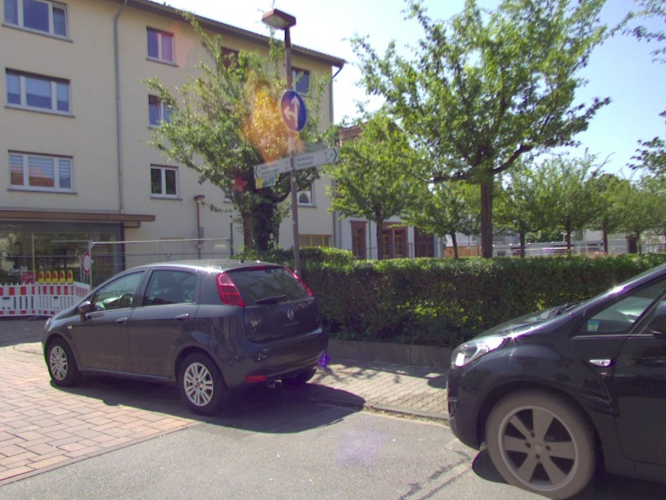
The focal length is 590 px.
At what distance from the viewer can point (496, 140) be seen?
7642 mm

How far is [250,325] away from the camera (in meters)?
5.56

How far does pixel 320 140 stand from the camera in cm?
970

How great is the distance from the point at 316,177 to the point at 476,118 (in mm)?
3690

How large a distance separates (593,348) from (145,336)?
13.8 feet

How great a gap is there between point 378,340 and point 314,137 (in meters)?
3.71

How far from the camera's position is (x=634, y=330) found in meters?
3.49

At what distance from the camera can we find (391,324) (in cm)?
769

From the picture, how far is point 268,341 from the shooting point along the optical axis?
5.58 metres

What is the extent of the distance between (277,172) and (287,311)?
3322 millimetres

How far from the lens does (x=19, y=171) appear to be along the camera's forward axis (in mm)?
20326

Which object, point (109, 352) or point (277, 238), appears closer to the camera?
point (109, 352)

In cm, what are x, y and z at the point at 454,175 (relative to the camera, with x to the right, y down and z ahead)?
(165, -99, 839)

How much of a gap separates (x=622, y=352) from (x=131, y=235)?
22.1 metres

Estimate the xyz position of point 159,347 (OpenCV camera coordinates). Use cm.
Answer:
(-179, 97, 591)

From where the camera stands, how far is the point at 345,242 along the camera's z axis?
108ft

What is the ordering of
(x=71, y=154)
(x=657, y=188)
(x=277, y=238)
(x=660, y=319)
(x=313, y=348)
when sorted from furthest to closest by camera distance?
(x=657, y=188) → (x=71, y=154) → (x=277, y=238) → (x=313, y=348) → (x=660, y=319)

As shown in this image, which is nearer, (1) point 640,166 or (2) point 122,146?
(2) point 122,146

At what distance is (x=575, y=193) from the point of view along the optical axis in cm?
2231

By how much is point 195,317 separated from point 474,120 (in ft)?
13.7

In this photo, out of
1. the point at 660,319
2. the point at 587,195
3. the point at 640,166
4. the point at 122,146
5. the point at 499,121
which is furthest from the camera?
the point at 640,166

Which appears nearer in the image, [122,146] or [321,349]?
[321,349]

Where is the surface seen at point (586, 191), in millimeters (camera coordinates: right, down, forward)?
(10099, -2274, 24963)
